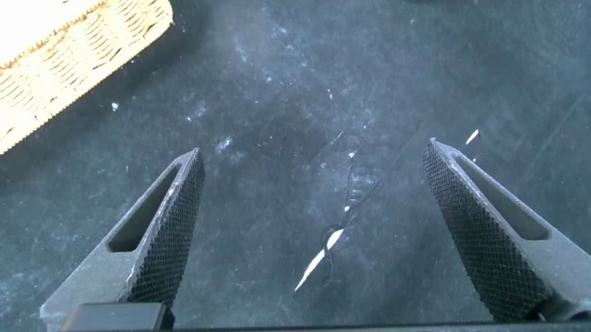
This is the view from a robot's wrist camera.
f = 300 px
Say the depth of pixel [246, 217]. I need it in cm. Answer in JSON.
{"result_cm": 22.8}
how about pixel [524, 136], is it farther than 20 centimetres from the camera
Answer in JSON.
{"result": true}
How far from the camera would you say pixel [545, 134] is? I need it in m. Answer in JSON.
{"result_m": 0.303}
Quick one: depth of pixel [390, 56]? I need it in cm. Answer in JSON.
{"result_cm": 29.3}
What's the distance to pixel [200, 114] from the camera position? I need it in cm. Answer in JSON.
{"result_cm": 24.3}
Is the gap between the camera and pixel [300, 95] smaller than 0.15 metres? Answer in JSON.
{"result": false}
